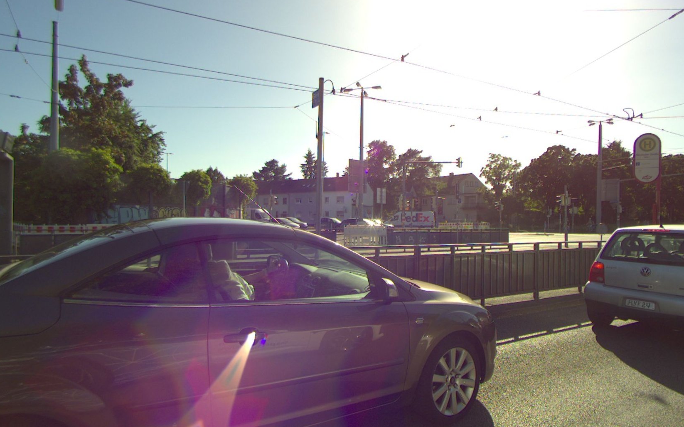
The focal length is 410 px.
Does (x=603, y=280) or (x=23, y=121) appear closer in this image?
(x=603, y=280)

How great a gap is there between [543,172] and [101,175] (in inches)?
2866

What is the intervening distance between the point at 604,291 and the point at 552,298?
1640 mm

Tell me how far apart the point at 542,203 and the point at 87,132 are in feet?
223

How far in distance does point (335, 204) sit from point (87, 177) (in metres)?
61.3

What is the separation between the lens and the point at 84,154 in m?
19.6

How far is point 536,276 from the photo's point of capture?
297 inches

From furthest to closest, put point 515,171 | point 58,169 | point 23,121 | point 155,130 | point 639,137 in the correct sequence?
point 515,171, point 155,130, point 23,121, point 58,169, point 639,137

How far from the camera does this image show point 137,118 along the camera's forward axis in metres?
47.7

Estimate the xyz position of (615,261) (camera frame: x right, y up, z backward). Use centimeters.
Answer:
(367, -61, -557)

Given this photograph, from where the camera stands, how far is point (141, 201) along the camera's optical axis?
21883 millimetres

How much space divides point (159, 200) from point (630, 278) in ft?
73.3

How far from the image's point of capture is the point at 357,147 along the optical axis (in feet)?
115

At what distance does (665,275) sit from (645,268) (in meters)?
0.22

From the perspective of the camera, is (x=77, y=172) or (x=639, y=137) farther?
(x=77, y=172)

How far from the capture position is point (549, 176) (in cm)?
6779

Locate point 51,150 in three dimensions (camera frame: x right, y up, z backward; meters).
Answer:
(-13.57, 2.80, -18.86)

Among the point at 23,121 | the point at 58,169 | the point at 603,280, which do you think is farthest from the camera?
the point at 23,121

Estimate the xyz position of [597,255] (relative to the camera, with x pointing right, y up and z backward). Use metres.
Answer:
(3.56, -0.57, -5.79)

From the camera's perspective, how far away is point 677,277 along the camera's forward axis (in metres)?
5.00

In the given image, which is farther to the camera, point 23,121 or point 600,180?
point 600,180

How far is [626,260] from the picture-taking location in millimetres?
5470

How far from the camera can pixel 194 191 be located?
2440 centimetres
